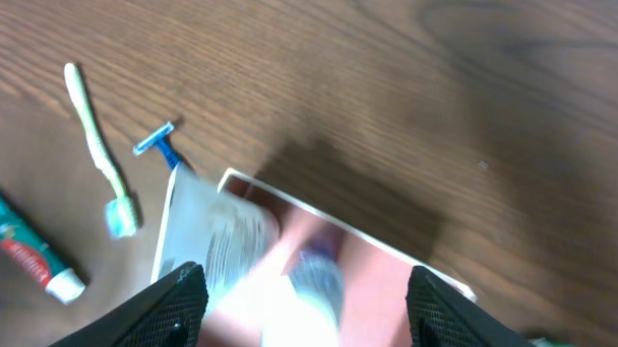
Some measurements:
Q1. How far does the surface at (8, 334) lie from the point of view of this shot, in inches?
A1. 12.3 in

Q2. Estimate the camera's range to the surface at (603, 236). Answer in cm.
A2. 32.0 cm

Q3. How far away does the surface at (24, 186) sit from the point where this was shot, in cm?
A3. 32.8 cm

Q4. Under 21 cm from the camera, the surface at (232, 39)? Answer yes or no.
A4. no

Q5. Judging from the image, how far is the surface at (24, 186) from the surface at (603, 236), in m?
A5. 0.575 m

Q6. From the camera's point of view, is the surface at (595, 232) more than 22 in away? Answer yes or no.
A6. no

